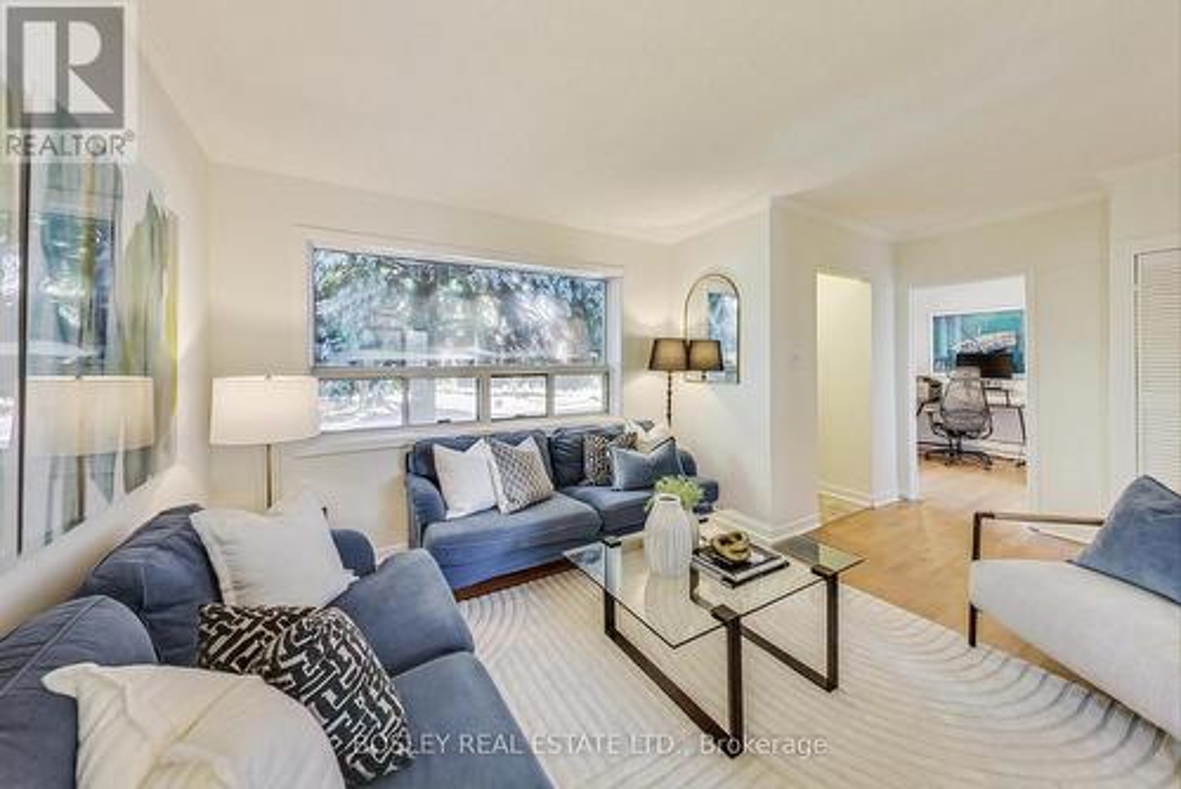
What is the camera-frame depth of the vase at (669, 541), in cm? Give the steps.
Opposite edges: (676, 495), (657, 575)
True span parallel to the image plane ≈ 35.0 cm
Apparent span = √((676 − 657)² + (575 − 495)²) = 82 px
Focal length ≈ 460 px
Depth = focal length × true span / apparent span = 460 × 35.0 / 82 = 196.3 cm
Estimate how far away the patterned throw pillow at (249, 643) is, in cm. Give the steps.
Opposite edges: (199, 609), (311, 614)
True span parallel to the image plane ≈ 23.8 cm
Apparent span = √((311 − 199)² + (614 − 609)²) = 112 px
Depth = focal length × true span / apparent span = 460 × 23.8 / 112 = 97.8 cm
